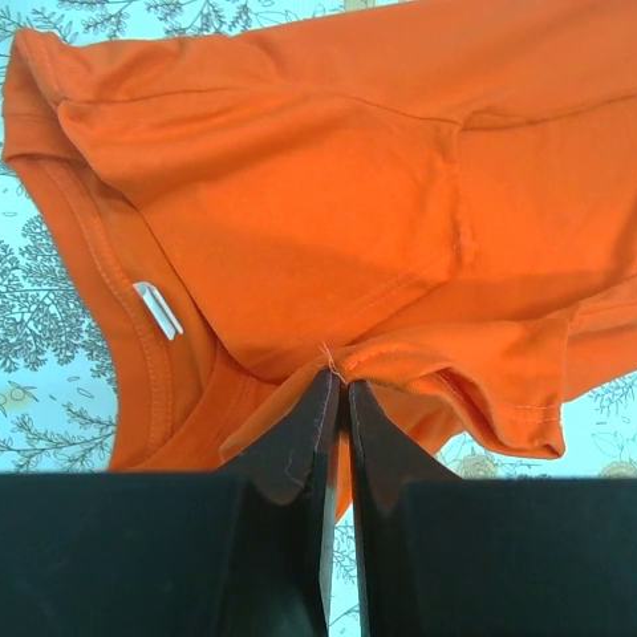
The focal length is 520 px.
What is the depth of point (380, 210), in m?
0.295
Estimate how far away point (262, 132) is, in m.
0.269
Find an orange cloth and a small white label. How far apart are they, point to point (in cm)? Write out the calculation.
Orange cloth: pixel (498, 205), depth ~ 31.5 cm
Small white label: pixel (165, 319), depth ~ 26.0 cm
Difference in the image plane ~ 19.6 cm
Depth difference = 31.5 - 26.0 = 5.5 cm
Total distance = sqrt(difference in the image plane**2 + depth difference**2) = sqrt(19.6**2 + 5.5**2) = 20.4 cm
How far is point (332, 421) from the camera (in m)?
0.109
